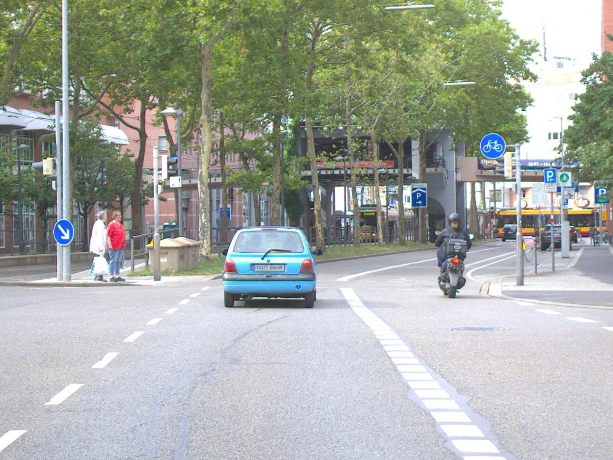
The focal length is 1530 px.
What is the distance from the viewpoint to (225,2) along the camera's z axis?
41.4 meters

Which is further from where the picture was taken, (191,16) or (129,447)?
(191,16)

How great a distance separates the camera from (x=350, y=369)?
14.8 m

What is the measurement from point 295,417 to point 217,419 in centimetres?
58

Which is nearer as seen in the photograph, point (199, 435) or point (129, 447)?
point (129, 447)

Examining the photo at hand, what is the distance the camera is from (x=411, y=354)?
16130 mm

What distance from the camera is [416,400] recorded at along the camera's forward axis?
12.5 meters

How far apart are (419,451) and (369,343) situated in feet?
25.8

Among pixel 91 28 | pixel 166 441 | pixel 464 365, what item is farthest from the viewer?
pixel 91 28

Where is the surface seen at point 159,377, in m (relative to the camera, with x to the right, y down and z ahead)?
(-1.36, 1.35, 14.19)

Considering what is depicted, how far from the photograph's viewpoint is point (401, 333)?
62.2 ft

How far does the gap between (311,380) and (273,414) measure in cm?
234

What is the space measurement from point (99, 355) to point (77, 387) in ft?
9.24

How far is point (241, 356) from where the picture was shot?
16.3m

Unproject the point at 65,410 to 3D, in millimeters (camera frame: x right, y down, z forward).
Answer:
(-1855, 1376, 11797)

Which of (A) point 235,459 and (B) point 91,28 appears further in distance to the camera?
(B) point 91,28

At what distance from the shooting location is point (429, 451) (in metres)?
9.76

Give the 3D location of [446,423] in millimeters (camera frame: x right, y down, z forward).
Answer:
(1014, 1390, 11071)

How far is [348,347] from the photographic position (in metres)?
17.1

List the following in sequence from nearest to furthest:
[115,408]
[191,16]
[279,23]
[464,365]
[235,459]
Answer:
[235,459]
[115,408]
[464,365]
[191,16]
[279,23]

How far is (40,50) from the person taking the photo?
63901 millimetres

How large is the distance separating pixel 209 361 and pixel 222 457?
6.18m

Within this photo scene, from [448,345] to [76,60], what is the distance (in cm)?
4992
